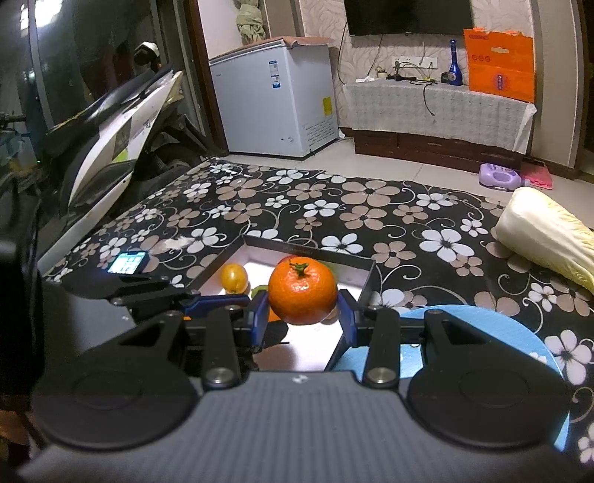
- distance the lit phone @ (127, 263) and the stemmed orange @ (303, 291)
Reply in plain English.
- Straight-line distance, the lit phone @ (127, 263) to the stemmed orange @ (303, 291): 0.39 m.
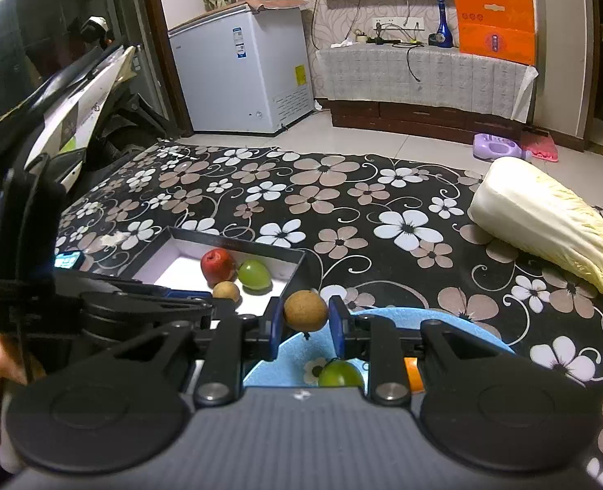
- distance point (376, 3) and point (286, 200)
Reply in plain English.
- Straight-line distance, point (376, 3) to point (286, 200): 1.90 m.
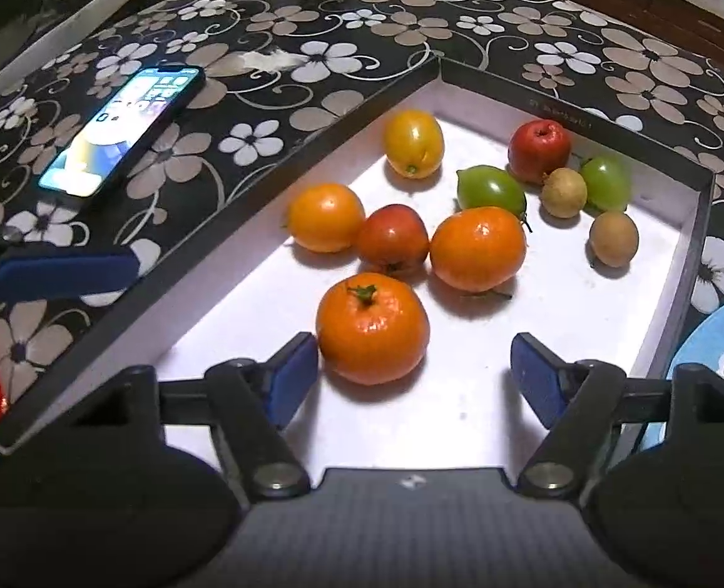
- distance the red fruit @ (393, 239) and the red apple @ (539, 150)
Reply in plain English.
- Straight-line distance, the red fruit @ (393, 239) to the red apple @ (539, 150): 0.09 m.
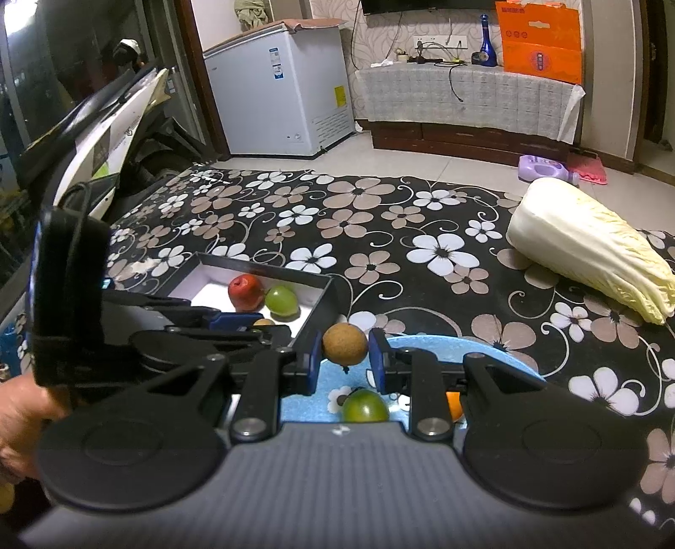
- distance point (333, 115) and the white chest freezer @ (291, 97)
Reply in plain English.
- Straight-line distance, point (333, 115) to the white chest freezer @ (291, 97): 0.38 m.
